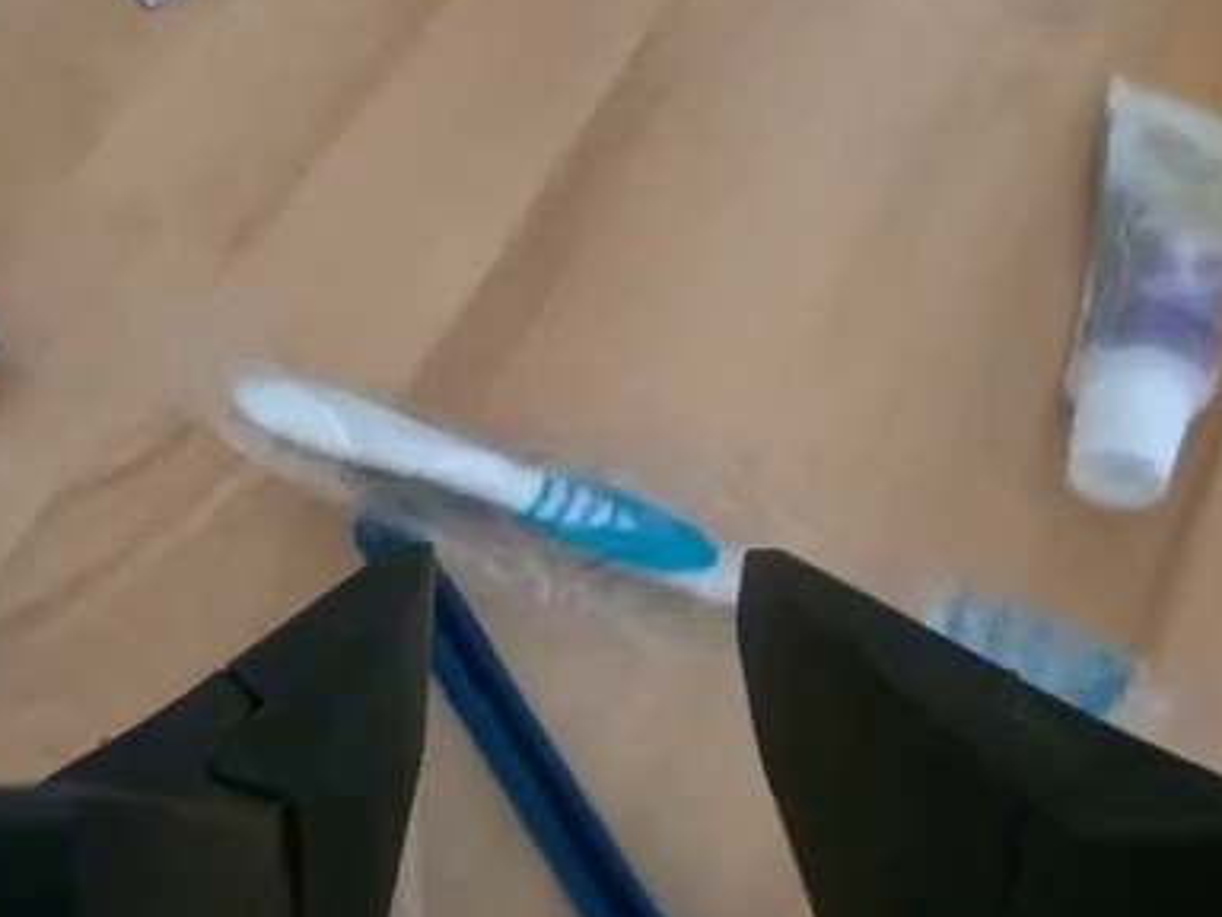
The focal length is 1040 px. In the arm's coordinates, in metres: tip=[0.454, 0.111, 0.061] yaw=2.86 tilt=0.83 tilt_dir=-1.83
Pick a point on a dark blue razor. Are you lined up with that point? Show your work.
Dark blue razor: at (536, 762)
Where the gripper would land, going straight down: (584, 710)
Gap right in the picture ≈ -0.008 m
Gap up in the picture ≈ -0.009 m
Picture right, in the arm's axes = (cos(yaw), sin(yaw)) = (cos(2.86), sin(2.86)) = (-0.961, 0.278)
Picture up, in the arm's axes = (-sin(yaw), cos(yaw)) = (-0.278, -0.961)
Move = gap right × picture right + gap up × picture up = -0.008 × (-0.961, 0.278) + (-0.009) × (-0.278, -0.961) = (0.010, 0.006) m
Target = tip + move = (0.454, 0.111) + (0.010, 0.006) = (0.464, 0.117) m
Length of the move = √(0.010² + 0.006²) = 0.012 m
Lined up (within 0.02 m)? 0.012 < 0.02, so yes
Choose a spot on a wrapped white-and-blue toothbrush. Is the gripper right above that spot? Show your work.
Wrapped white-and-blue toothbrush: at (491, 491)
Where the gripper would land, going straight down: (584, 710)
Gap right in the picture ≈ -0.015 m
Gap up in the picture ≈ 0.035 m
Picture right, in the arm's axes = (cos(yaw), sin(yaw)) = (cos(2.86), sin(2.86)) = (-0.961, 0.278)
Picture up, in the arm's axes = (-sin(yaw), cos(yaw)) = (-0.278, -0.961)
Move = gap right × picture right + gap up × picture up = -0.015 × (-0.961, 0.278) + 0.035 × (-0.278, -0.961) = (0.005, -0.038) m
Target = tip + move = (0.454, 0.111) + (0.005, -0.038) = (0.459, 0.073) m
Length of the move = √(0.005² + (-0.038)²) = 0.038 m
Lined up (within 0.02 m)? 0.038 ≥ 0.02, so no
